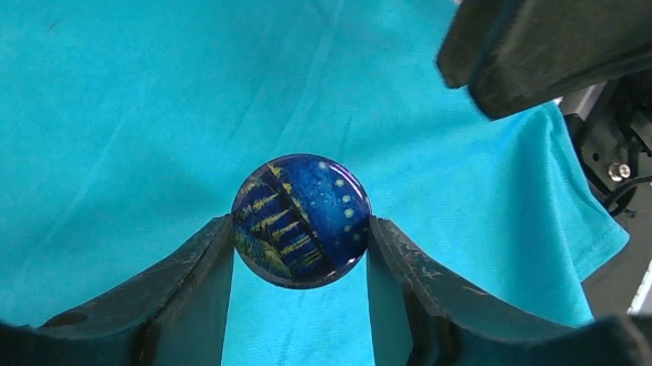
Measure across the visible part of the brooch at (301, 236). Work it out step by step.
Real span ~ 4.2 cm
Endpoints: (301, 154), (301, 288)
Span in the image = 288 - 154 = 134 px
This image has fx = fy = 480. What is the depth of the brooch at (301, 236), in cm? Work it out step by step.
Depth = focal length * real span / span in the image = 480 * 4.2 / 134 = 15.0 cm
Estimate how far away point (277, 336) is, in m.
0.25
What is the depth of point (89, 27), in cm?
23.6
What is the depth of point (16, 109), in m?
0.22
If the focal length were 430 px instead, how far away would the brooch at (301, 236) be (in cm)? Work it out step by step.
Depth = focal length * real span / span in the image = 430 * 4.2 / 134 = 13.5 cm
